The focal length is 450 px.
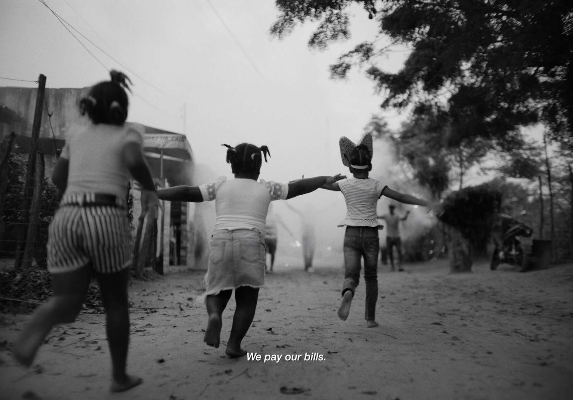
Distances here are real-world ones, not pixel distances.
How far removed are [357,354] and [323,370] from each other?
531mm

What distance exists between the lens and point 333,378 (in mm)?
2967

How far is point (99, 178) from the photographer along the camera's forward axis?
256 centimetres

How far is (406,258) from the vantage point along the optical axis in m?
19.9

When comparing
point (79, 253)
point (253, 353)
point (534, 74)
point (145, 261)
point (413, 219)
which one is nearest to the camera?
point (79, 253)

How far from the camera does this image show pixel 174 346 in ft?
12.8

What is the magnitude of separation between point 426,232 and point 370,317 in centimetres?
1552

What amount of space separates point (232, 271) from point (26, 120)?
7.51 meters

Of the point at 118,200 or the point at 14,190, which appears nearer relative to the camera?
the point at 118,200

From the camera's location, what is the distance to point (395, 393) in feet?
8.73

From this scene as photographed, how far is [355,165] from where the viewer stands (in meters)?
4.96

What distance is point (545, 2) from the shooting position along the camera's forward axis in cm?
486

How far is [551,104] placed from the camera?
6723 mm

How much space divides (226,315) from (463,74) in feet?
17.8

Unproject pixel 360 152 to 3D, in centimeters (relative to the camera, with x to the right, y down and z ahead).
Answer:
(82, -52, 493)

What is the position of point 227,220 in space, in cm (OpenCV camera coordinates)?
(-45, 16, 343)

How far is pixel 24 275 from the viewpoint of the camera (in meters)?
5.97

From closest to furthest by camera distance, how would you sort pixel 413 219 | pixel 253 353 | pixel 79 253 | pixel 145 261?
1. pixel 79 253
2. pixel 253 353
3. pixel 145 261
4. pixel 413 219

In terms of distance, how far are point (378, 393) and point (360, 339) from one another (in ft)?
5.11

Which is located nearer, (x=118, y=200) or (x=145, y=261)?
(x=118, y=200)

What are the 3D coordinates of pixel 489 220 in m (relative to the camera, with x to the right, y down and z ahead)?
(6.11, 0.62, 13.48)

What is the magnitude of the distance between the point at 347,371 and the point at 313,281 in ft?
25.6

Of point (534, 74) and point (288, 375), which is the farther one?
point (534, 74)
